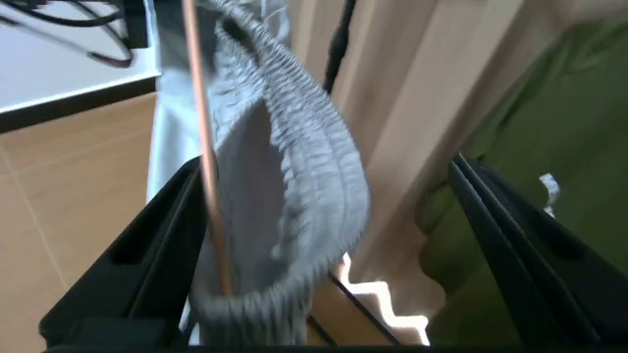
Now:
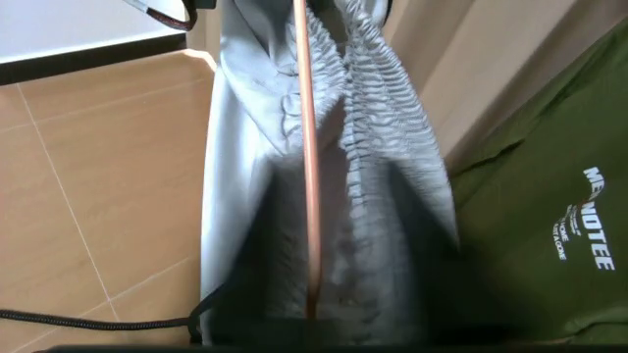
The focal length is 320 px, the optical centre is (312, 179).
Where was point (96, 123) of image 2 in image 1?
[78, 168]
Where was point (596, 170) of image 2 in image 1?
[549, 175]
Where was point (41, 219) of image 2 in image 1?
[22, 270]
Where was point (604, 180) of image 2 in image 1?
[558, 185]
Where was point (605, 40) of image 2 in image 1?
[542, 57]
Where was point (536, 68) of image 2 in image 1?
[488, 85]
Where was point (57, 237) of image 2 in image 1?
[39, 288]
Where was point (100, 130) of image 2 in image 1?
[82, 175]
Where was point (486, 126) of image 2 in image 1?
[451, 142]
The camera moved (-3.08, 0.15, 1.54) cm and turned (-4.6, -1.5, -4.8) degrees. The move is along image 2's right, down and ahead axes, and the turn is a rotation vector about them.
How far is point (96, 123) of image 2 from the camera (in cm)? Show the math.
In image 1: (78, 168)
Lens distortion: small
With the camera's turn undone = (78, 168) rotated by (4.6, 1.5, 4.8) degrees = (92, 124)
Shift in x = 92 - 96 = -4 px, too small to triangulate
Depth: about 135.2 cm
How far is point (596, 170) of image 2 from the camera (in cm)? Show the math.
In image 1: (549, 175)
Lens distortion: small
With the camera's turn undone = (549, 175) rotated by (4.6, 1.5, 4.8) degrees = (563, 170)
Shift in x = 563 - 596 = -33 px
Pixels from centre = 563 - 312 = 251 px
Depth = (focal length * move right - pixels from centre * move ahead) / shift = (320 * (-3.08) - 251 * 1.54) / (-33) = (-985.6 - 386.54) / (-33) = -1372.14 / (-33) = 41.6 cm
